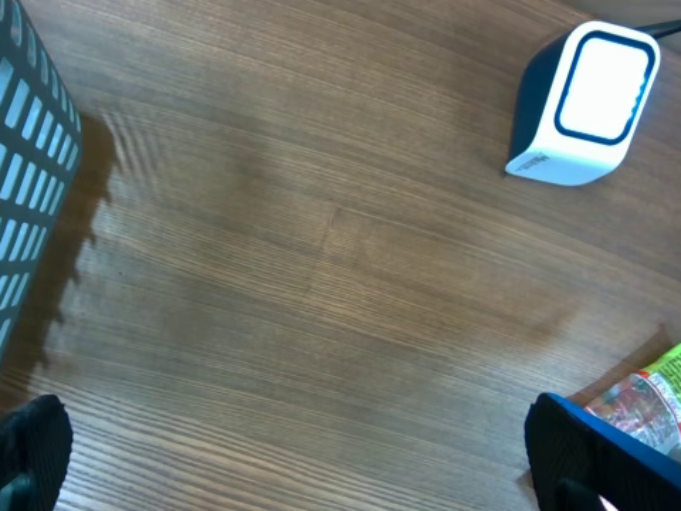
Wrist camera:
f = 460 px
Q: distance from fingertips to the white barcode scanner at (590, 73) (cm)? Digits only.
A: 42.0
